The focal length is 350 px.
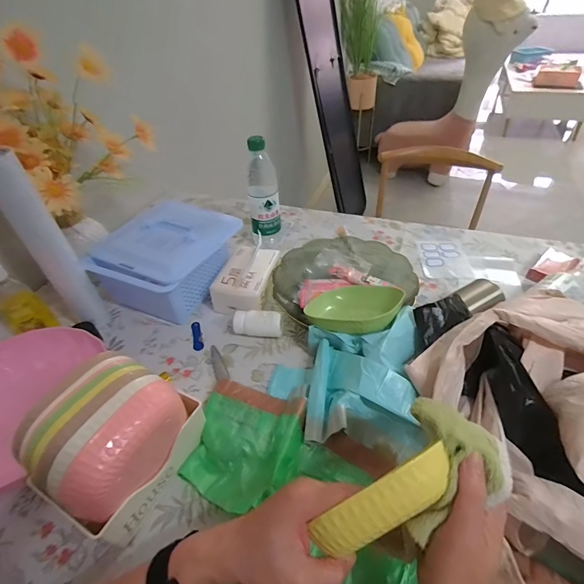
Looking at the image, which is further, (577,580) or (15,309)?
(15,309)

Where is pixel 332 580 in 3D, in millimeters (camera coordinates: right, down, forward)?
(30, 210, 253)

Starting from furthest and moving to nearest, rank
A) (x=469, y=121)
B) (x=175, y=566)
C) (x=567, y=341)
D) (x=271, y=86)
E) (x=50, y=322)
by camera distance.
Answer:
(x=469, y=121) → (x=271, y=86) → (x=50, y=322) → (x=567, y=341) → (x=175, y=566)

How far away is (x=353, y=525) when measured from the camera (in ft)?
0.813

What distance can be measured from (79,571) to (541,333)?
57.4cm

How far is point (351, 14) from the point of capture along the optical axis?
2120mm

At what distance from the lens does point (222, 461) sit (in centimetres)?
42.6

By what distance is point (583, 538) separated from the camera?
0.295 m

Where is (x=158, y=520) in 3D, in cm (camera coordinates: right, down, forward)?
(-15.0, 25.7, 39.1)

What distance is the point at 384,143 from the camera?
246.4 centimetres

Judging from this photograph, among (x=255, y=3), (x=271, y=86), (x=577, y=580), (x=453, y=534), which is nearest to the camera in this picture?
(x=453, y=534)

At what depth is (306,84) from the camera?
1699 mm

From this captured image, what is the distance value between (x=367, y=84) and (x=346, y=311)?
233.3cm

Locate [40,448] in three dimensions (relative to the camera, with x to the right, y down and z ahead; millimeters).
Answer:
(-233, 145, 322)

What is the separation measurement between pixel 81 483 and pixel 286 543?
19.0cm

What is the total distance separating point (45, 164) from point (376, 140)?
2.445 metres

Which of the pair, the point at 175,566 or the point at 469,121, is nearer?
the point at 175,566

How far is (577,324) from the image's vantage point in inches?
17.57

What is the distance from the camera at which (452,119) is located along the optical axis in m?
2.215

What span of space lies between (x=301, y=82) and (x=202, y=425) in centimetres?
171.9

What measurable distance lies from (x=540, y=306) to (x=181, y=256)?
54.1cm

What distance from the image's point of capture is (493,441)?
283 mm

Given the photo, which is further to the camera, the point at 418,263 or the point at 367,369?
the point at 418,263
